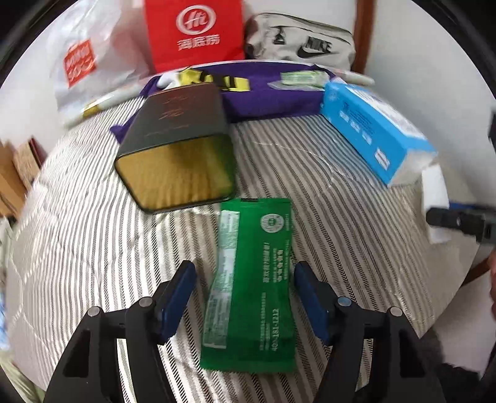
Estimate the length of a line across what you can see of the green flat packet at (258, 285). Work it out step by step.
Physical span ≈ 5.1 cm
Edge pixels: (210, 285), (290, 285)
Span in pixels = 290 − 210 = 80 px
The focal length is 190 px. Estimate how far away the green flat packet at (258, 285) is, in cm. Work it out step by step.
Depth = focal length × physical span ÷ span in pixels = 190 × 5.1 ÷ 80 = 12.1 cm
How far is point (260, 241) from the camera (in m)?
0.132
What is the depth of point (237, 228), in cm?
13.8
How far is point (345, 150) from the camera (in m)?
0.196
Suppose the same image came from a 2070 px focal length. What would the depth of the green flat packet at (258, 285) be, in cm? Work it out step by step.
Depth = focal length × physical span ÷ span in pixels = 2070 × 5.1 ÷ 80 = 132.0 cm
